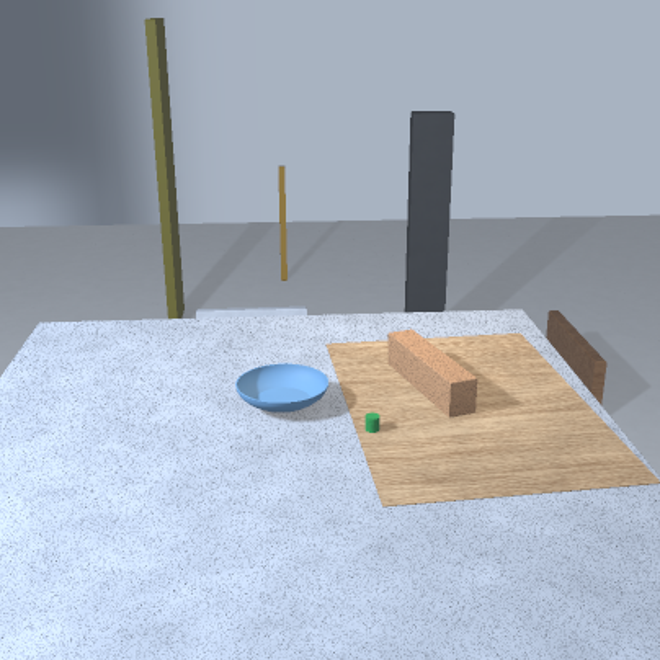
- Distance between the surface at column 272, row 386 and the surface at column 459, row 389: 0.244 metres
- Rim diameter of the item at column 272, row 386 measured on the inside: 0.112 metres
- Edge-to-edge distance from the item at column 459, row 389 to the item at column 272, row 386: 0.117 metres
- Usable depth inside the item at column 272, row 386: 0.024 metres
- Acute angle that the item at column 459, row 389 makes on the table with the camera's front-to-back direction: 21°
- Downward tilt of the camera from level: 21°
